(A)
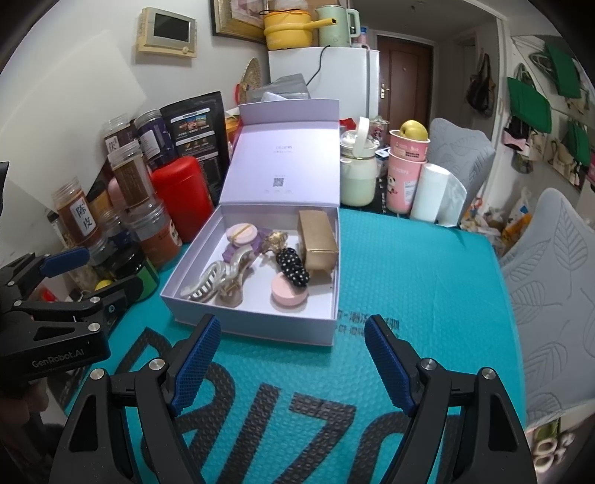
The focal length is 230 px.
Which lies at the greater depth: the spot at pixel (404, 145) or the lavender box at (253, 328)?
spot at pixel (404, 145)

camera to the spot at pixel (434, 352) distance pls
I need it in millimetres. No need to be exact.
234

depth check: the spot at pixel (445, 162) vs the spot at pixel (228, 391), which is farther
spot at pixel (445, 162)

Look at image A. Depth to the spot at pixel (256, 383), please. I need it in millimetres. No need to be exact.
229

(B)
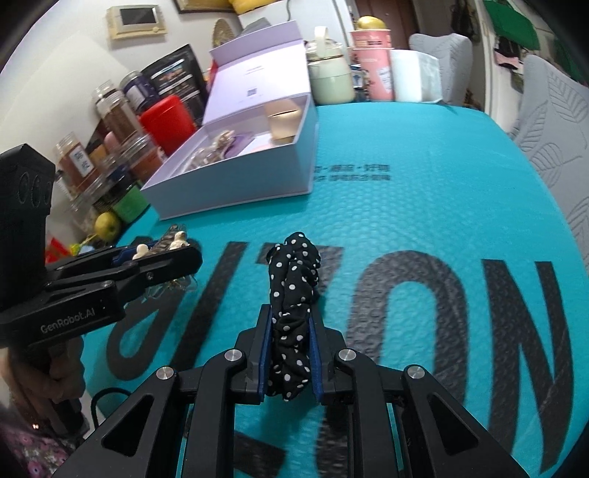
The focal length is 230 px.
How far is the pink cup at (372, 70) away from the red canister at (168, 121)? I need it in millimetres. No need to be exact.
420

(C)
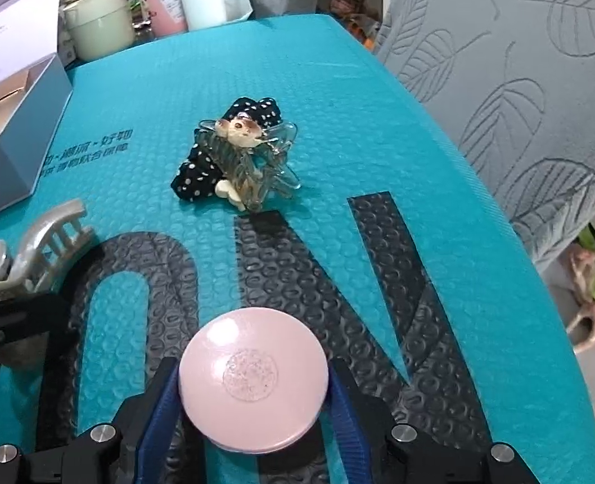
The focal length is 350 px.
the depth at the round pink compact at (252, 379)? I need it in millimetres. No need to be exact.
102

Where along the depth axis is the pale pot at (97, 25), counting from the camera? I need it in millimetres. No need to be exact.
366

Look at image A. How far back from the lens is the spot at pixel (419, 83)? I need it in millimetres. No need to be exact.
2435

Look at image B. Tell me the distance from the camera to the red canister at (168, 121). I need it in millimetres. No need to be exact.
344

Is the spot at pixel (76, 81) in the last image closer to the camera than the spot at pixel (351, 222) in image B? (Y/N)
N

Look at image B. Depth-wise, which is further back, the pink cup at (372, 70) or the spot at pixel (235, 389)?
pink cup at (372, 70)

